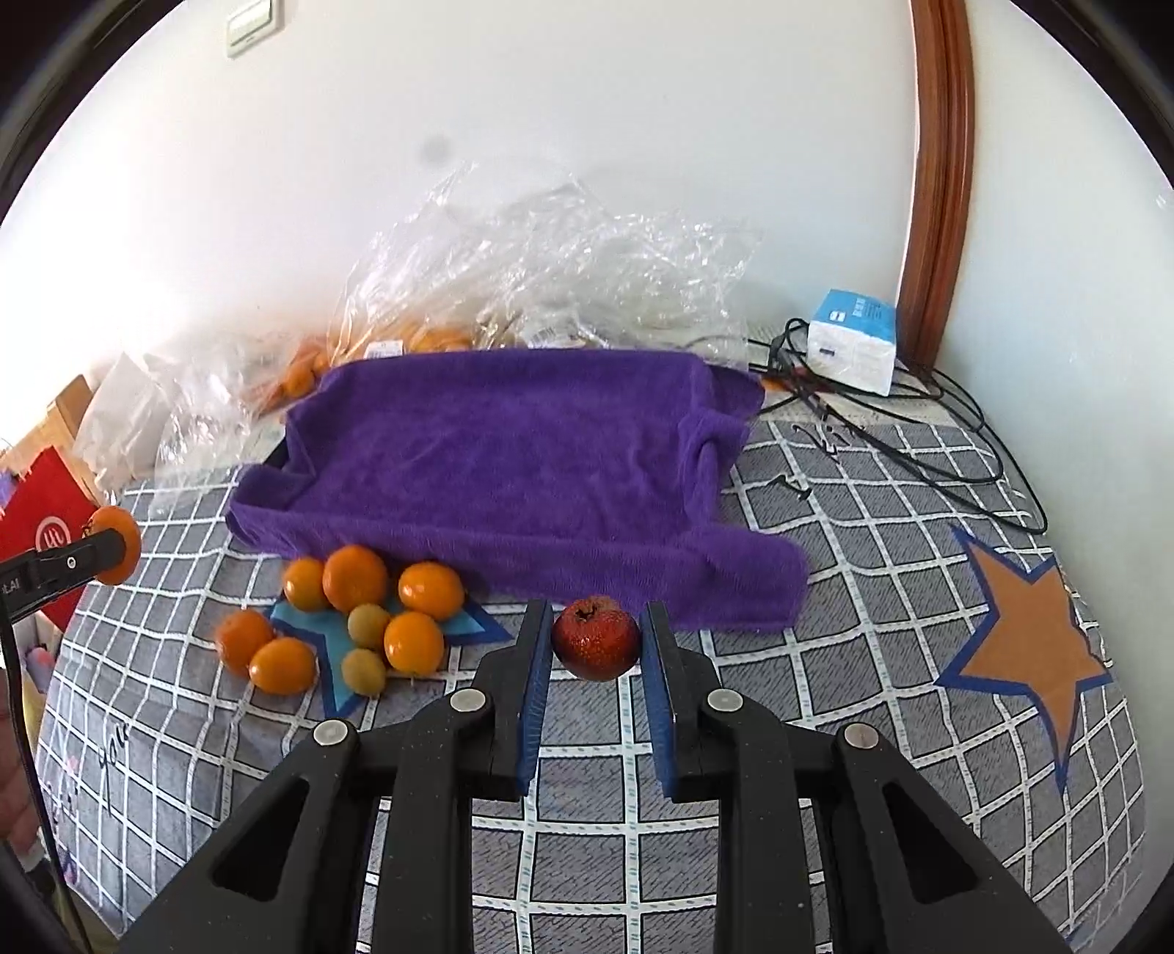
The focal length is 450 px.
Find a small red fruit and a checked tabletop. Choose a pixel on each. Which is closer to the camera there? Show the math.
Small red fruit: pixel (594, 637), depth ≈ 10.6 cm
Checked tabletop: pixel (843, 558), depth ≈ 22.4 cm
Compare the depths: 10.6 < 22.4
Closer to the camera: small red fruit
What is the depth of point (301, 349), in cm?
41.6
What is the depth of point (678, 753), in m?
0.066
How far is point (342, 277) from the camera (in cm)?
44.0
